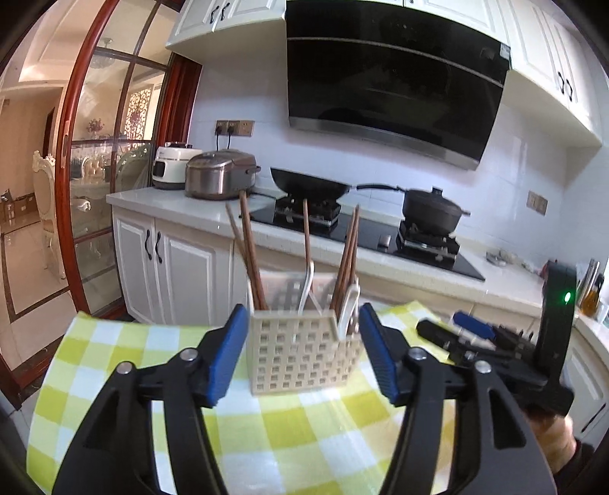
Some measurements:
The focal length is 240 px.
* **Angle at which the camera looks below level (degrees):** 20
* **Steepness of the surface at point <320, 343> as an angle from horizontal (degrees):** 88
